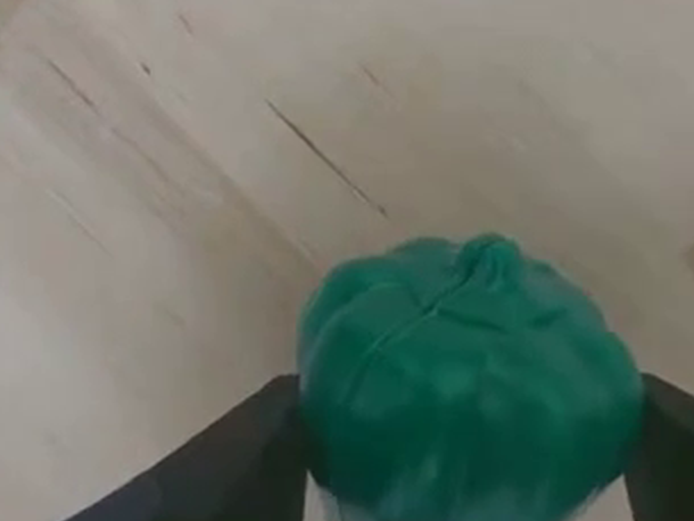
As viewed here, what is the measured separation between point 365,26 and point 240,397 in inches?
2.64

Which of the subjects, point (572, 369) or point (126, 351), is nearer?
point (572, 369)

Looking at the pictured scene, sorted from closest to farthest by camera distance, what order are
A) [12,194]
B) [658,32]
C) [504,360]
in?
[504,360], [658,32], [12,194]

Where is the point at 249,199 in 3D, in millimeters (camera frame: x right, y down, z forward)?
(-16, -10, 126)

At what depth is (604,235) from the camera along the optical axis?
0.118m

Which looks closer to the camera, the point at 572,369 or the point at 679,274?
the point at 572,369

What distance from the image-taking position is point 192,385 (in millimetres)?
134

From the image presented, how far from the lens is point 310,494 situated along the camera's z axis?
13.4 centimetres

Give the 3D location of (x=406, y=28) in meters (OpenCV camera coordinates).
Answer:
(0.010, -0.037, 0.117)

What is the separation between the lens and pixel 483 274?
3.70 inches

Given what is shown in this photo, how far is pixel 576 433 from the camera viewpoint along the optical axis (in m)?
0.084

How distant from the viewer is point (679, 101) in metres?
0.112

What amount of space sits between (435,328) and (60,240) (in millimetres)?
76

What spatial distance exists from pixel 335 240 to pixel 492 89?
35 mm

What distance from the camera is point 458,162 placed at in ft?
0.392

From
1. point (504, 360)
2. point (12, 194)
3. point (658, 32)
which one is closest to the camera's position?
point (504, 360)

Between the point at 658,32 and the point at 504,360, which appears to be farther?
the point at 658,32

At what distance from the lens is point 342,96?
12.0 centimetres

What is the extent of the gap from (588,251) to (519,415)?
46 mm

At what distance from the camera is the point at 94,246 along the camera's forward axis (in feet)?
0.433

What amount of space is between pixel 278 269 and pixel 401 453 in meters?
0.051

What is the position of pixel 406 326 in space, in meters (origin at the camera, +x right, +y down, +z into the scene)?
(0.007, 0.008, 0.090)
